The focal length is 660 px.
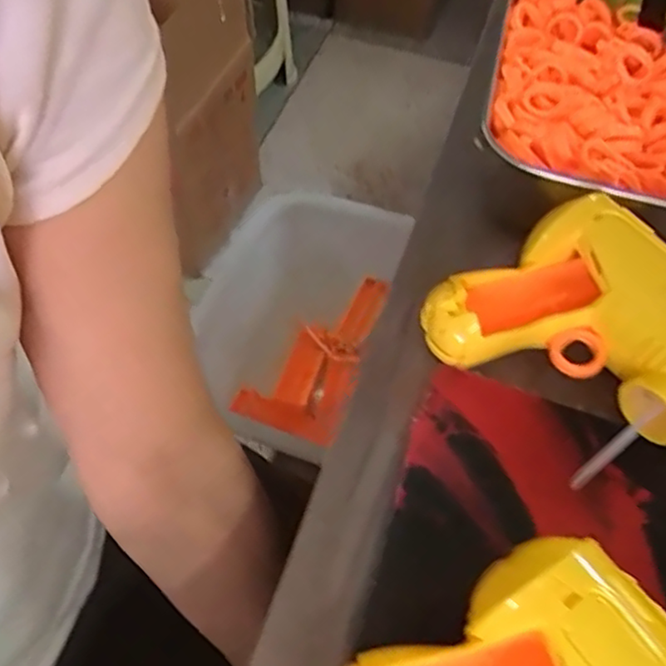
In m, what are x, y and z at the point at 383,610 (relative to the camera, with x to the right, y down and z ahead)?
(0.020, 0.111, 0.253)

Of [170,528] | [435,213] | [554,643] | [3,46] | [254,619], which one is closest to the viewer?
[3,46]

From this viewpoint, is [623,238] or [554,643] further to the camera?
[623,238]

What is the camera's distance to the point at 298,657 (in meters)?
0.245

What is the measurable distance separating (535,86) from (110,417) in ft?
1.021

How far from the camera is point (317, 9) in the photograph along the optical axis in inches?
73.15

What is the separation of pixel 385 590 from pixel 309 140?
157.7 cm

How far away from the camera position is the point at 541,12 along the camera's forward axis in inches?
18.31

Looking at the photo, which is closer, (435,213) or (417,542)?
(417,542)

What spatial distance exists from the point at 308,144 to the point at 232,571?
4.937 feet

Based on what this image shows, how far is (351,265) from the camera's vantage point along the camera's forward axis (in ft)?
2.545

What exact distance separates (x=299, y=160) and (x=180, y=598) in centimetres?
149.7

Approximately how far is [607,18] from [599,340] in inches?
10.34

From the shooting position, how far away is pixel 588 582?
0.703 ft

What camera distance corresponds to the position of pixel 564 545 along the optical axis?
0.748 feet

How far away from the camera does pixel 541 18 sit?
465 millimetres

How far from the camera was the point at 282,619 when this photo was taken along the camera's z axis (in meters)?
0.255

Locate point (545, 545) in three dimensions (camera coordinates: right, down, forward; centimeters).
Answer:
(7.6, 7.7, 23.0)

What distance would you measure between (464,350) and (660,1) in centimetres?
29.4

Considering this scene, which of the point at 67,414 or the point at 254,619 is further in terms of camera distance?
the point at 254,619

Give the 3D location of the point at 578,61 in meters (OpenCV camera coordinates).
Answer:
(0.151, -0.165, 0.433)

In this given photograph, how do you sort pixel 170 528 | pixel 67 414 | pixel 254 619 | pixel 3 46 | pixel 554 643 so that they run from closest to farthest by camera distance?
pixel 3 46 → pixel 554 643 → pixel 67 414 → pixel 170 528 → pixel 254 619

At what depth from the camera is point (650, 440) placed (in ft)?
0.997
